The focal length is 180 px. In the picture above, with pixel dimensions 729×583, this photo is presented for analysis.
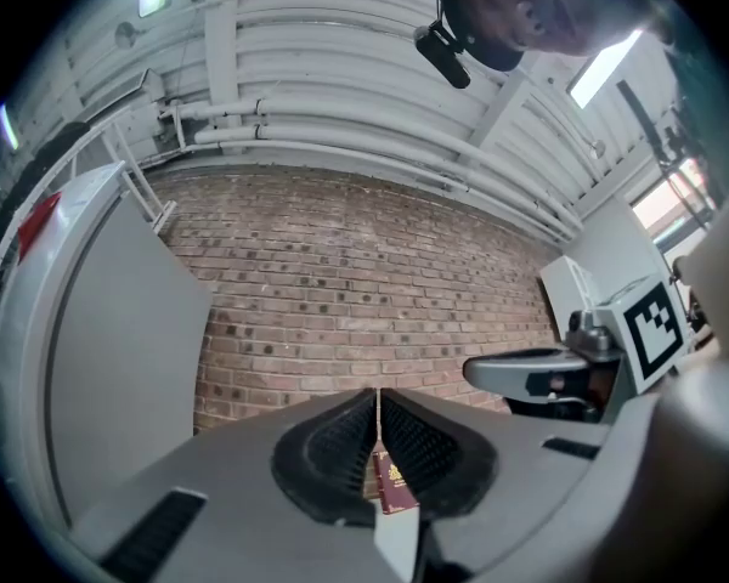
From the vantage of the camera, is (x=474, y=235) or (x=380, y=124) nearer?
(x=380, y=124)

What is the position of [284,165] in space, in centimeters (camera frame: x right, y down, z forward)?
(-57.5, -89.9, 111.4)

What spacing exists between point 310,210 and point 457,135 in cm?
139.1

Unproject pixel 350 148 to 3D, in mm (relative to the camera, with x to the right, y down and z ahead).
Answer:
(-99, -924, 1014)

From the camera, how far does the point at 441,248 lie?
105.5 cm

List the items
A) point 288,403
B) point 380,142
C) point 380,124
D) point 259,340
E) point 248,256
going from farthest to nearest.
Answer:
point 380,142
point 380,124
point 248,256
point 259,340
point 288,403

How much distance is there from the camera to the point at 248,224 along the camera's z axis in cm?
84.6

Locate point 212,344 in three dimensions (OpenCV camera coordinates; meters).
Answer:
(-0.596, 0.202, 0.586)

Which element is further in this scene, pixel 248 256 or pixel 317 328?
pixel 248 256

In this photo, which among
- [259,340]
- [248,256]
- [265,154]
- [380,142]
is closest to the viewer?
[259,340]

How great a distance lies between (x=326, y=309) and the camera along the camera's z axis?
2.454 ft

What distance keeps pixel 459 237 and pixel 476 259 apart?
0.632ft

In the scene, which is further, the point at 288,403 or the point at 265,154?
the point at 265,154

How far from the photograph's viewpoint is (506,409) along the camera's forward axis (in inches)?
27.30

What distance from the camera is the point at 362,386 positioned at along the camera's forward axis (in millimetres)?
647

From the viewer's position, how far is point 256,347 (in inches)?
24.60

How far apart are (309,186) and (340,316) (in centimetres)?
86.9

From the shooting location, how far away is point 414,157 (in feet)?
3.396

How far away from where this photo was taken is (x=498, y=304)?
0.974 m

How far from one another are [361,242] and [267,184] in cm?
73.8

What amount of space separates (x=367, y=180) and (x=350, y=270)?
0.792 metres

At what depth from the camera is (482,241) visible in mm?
1207

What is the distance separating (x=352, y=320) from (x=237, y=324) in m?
0.468
